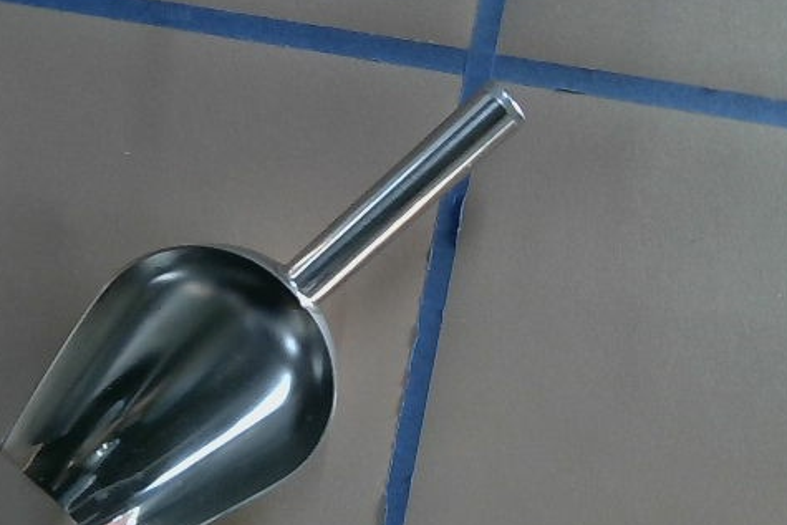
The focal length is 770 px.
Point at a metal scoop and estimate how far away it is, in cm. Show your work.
Position in the image: (183, 398)
Endpoints: (63, 507), (504, 91)
Span in the image = √((504 - 63)² + (507 - 91)²) = 606 px
Physical span ≈ 23.9 cm
Distance from the camera = focal length · physical span / span in the image = 770 · 23.9 / 606 = 30.4 cm
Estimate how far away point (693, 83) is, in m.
0.297
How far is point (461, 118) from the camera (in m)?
0.252
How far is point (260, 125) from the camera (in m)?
0.309
